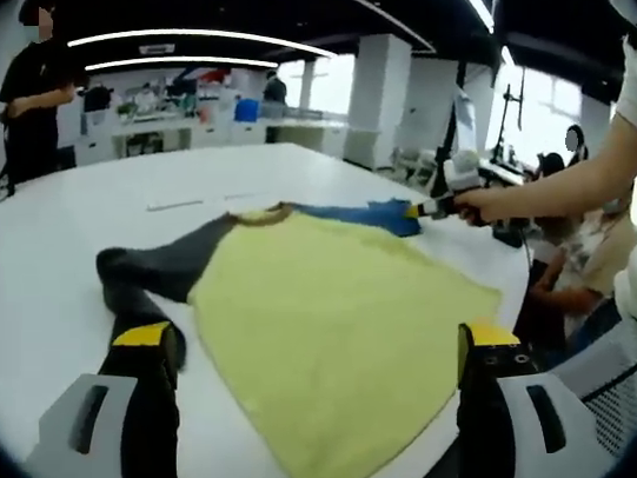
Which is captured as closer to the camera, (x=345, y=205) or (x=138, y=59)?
(x=345, y=205)

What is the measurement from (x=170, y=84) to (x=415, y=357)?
6584 mm

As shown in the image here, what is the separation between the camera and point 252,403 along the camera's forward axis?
170 mm

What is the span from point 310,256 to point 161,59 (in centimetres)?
668.0

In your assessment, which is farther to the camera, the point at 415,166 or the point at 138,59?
the point at 138,59

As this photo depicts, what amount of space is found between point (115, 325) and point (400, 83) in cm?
498.9

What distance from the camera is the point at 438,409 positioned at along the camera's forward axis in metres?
0.171

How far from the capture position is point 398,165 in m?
3.295

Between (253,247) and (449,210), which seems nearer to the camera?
(253,247)

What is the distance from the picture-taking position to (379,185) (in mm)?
756

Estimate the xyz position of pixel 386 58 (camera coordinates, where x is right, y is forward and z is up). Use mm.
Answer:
(1207, 3389, 3102)

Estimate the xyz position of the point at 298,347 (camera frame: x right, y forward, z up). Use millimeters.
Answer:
(-19, 228, -107)

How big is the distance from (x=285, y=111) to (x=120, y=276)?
3.785 meters

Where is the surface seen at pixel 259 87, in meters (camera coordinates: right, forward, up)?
(-1.514, 5.442, 3.852)

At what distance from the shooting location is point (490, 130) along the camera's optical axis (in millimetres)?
3428

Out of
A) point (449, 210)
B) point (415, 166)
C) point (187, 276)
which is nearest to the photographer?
point (187, 276)

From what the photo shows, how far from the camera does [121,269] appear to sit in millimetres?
230

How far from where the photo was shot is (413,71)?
13.629 ft

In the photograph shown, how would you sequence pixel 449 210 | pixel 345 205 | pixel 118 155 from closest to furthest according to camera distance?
pixel 449 210 < pixel 345 205 < pixel 118 155

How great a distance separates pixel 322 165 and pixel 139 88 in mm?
5967

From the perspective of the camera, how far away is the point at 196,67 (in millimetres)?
4451

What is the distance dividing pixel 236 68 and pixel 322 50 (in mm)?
2261

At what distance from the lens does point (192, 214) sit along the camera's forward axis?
0.434 metres
